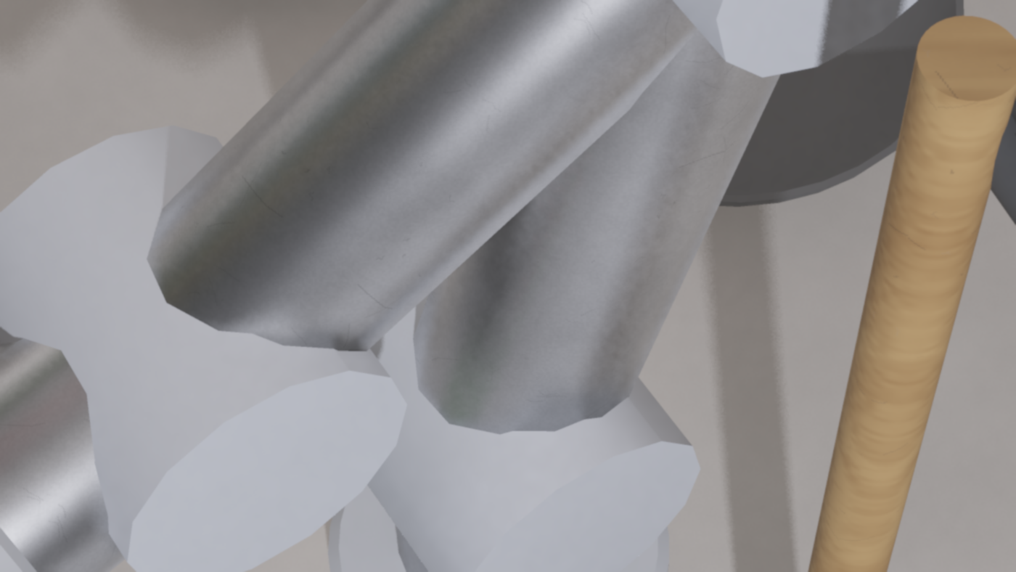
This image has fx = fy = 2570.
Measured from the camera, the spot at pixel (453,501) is 76.9 cm away.
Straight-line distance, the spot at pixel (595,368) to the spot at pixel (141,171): 14.2 cm.
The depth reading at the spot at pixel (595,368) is 74.6 cm.
